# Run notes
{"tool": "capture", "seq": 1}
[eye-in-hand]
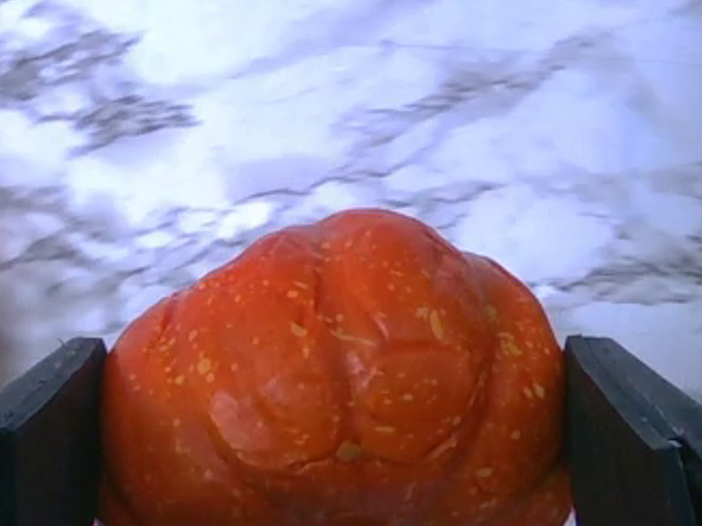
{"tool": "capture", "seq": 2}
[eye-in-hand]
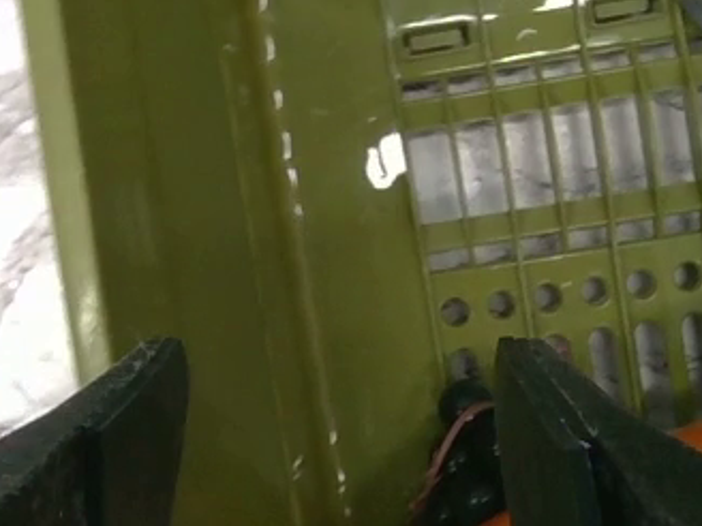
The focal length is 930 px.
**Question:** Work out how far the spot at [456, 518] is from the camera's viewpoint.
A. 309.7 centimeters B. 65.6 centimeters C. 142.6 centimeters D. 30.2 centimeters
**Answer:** D

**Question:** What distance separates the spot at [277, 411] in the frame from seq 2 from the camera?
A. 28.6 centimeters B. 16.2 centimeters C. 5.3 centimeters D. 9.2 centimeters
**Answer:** A

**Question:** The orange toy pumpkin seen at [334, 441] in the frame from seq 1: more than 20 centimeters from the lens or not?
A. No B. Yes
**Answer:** A

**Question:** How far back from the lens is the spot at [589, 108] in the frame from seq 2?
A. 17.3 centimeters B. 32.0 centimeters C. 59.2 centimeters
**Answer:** B

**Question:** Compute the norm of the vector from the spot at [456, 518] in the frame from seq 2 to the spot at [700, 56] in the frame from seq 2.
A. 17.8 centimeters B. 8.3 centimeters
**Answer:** A

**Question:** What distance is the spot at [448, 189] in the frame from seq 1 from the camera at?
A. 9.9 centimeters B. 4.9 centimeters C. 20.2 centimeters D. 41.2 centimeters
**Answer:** D

